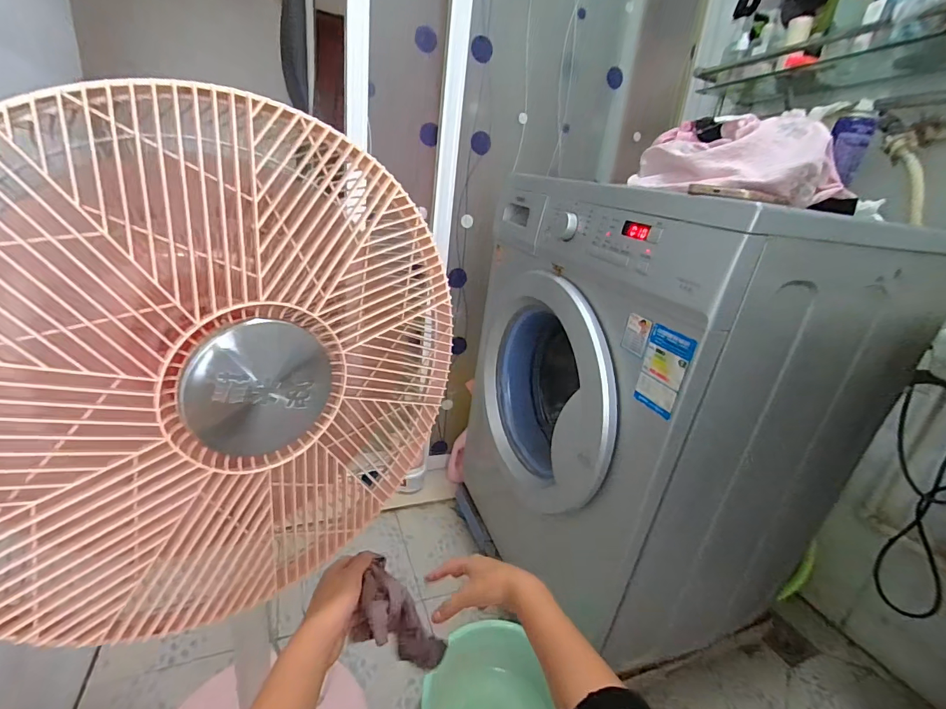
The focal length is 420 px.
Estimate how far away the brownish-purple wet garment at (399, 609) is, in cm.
50.3
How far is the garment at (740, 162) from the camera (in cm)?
57.0
